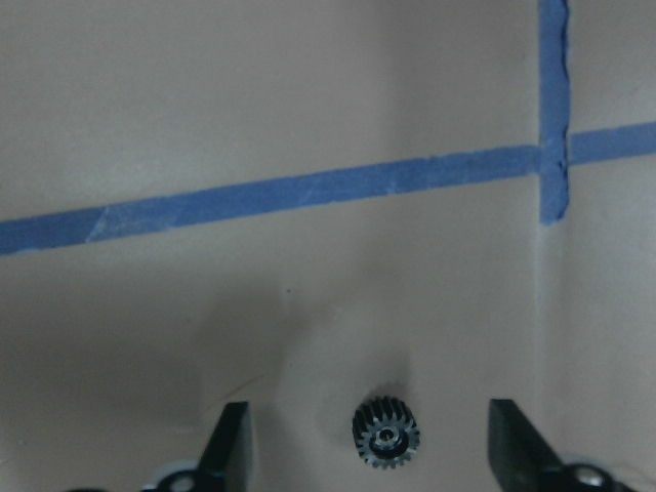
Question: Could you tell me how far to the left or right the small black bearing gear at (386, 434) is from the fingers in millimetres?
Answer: Right 7 mm

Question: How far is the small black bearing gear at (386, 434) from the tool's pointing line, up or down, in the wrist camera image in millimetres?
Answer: Down 7 mm

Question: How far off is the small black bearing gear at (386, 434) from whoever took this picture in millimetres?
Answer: 163 mm

